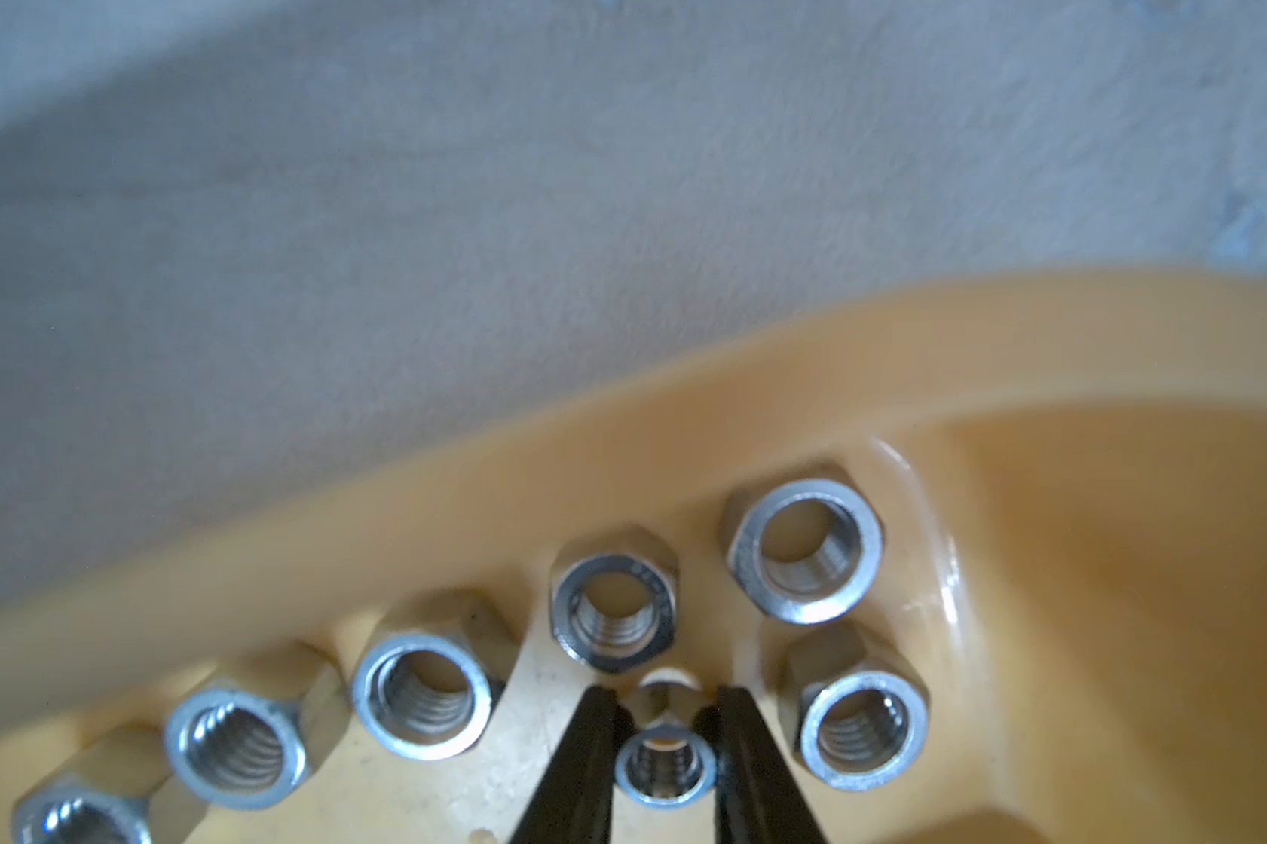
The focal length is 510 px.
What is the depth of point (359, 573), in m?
0.095
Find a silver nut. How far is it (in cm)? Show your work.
Pixel: (255, 729)
Endpoints: (211, 676), (311, 776)
Size in the image = sqrt((311 - 211)^2 + (776 - 676)^2) = 141 px
Real size: about 2.4 cm
Depth = focal length * real size / size in the image = 510 * 2.4 / 141 = 8.7 cm
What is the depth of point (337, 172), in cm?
8.2
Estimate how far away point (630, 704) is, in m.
0.092
